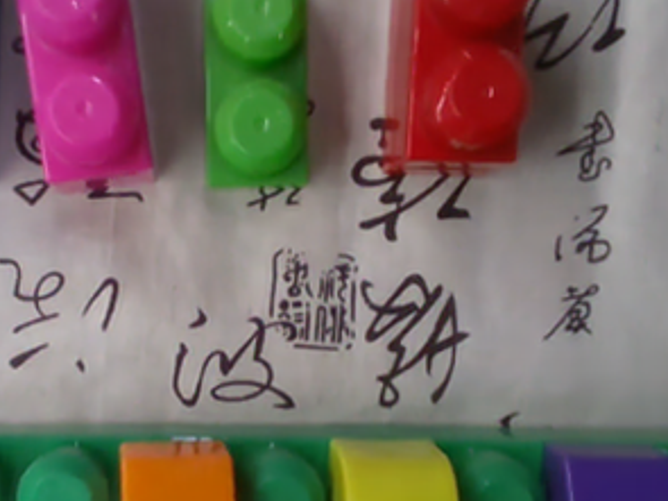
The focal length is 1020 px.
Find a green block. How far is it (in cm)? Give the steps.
Position in the image: (236, 48)
Edge pixels: (207, 79), (307, 78)
Size in pixels = sqrt((307 - 207)^2 + (79 - 78)^2) = 100 px
Physical size: about 2.9 cm
Distance = focal length * physical size / size in pixels = 1020 * 2.9 / 100 = 29.6 cm
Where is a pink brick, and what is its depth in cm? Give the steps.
Position in the image: (75, 7)
Edge pixels: (30, 83), (137, 66)
Size in pixels = sqrt((137 - 30)^2 + (83 - 66)^2) = 108 px
Physical size: about 3.0 cm
Distance = focal length * physical size / size in pixels = 1020 * 3.0 / 108 = 28.3 cm
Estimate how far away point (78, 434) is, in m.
0.31
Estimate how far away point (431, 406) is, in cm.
33.0
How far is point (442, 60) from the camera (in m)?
0.28
